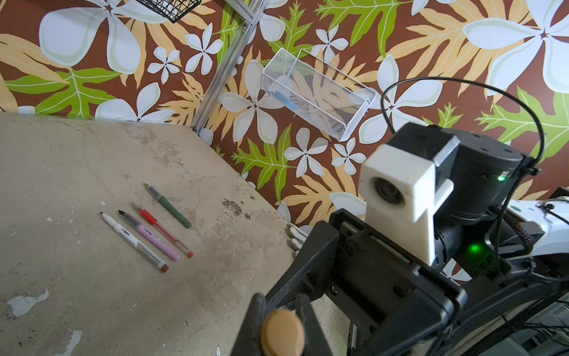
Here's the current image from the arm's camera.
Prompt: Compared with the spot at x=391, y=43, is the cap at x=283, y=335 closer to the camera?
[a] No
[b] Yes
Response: [b] Yes

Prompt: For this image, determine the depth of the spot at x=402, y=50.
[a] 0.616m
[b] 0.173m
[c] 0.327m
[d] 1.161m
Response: [a] 0.616m

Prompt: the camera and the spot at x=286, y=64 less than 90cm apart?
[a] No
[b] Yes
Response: [b] Yes

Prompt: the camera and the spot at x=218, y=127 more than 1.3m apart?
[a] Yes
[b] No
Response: [b] No

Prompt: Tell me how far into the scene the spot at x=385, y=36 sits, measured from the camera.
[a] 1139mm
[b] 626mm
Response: [b] 626mm

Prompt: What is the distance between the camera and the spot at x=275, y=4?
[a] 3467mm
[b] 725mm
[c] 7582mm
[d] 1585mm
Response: [b] 725mm

